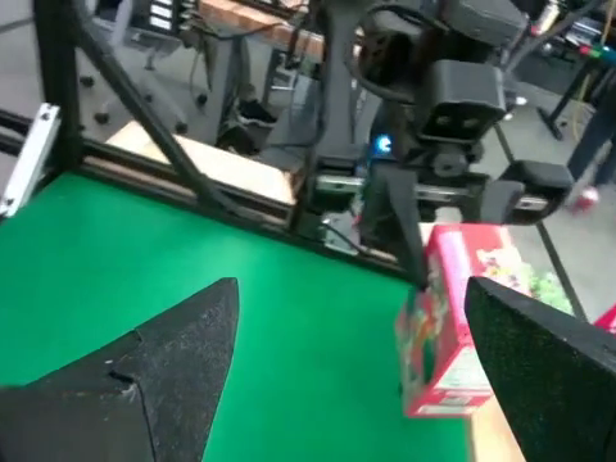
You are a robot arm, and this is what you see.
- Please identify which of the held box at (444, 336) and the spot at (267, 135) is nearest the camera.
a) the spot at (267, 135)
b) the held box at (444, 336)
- b
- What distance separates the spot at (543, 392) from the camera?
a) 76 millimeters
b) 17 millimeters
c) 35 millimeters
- a
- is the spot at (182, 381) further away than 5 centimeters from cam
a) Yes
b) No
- a
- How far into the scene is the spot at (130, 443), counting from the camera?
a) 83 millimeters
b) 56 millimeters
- b
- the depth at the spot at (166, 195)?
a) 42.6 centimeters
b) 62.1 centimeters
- b
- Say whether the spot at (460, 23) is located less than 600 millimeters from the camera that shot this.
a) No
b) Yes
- b
